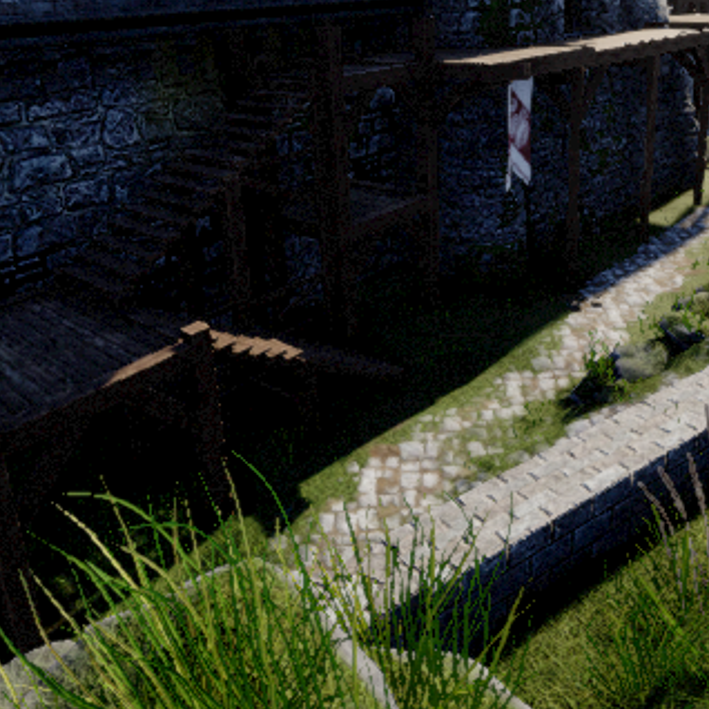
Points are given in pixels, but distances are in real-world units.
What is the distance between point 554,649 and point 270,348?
781cm

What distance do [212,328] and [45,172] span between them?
4724mm

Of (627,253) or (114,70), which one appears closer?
(114,70)

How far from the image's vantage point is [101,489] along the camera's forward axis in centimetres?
1220

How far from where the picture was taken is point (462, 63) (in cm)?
1419

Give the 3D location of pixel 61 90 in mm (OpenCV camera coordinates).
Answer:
(-5466, -4912, 12527)

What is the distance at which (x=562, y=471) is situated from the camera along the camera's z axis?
5.07 meters

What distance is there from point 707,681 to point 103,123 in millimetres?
13370

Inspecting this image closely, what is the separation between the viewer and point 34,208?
13.1 m

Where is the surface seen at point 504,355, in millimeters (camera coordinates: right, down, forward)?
(3211, -82, 15563)

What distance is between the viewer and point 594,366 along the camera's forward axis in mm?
13415

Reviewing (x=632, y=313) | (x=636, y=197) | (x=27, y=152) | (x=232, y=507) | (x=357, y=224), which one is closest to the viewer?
(x=232, y=507)

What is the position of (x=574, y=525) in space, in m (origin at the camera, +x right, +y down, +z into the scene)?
(1.39, 1.03, 4.84)

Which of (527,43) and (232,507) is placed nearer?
(232,507)

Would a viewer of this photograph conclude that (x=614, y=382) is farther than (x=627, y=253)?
No

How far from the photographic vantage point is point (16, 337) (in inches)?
422

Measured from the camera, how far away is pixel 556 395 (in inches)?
551

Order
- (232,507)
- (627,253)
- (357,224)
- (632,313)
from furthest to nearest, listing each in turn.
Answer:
1. (627,253)
2. (632,313)
3. (357,224)
4. (232,507)

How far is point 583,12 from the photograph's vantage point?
21.8 m

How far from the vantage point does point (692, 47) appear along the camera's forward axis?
20.1 metres

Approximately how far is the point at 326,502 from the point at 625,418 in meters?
6.87

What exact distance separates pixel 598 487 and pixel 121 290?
8472 millimetres

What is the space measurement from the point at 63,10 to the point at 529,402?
11022 millimetres
